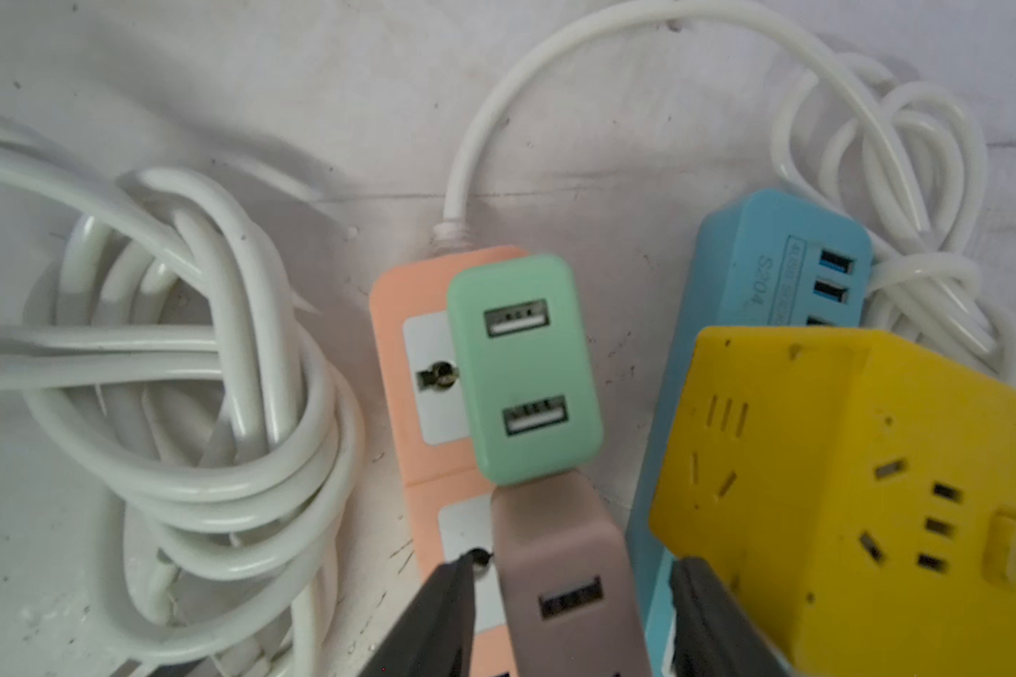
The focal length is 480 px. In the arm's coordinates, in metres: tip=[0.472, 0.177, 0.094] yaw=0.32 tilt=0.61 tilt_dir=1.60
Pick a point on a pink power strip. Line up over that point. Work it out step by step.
Pink power strip: at (386, 369)
Going straight down, the gripper lands at: (571, 587)
Gap right in the picture ≈ -0.044 m
Gap up in the picture ≈ 0.040 m
Picture right, in the arm's axes = (cos(yaw), sin(yaw)) = (cos(0.32), sin(0.32)) = (0.949, 0.315)
Picture up, in the arm's axes = (-sin(yaw), cos(yaw)) = (-0.315, 0.949)
Move = gap right · picture right + gap up · picture up = -0.044 · (0.949, 0.315) + 0.040 · (-0.315, 0.949) = (-0.054, 0.024) m
Goal = tip + move = (0.472, 0.177) + (-0.054, 0.024) = (0.418, 0.201) m
Distance to move = √((-0.054)² + 0.024²) = 0.059 m
Lined up to begin with (within 0.02 m)? 0.059 ≥ 0.02, so no
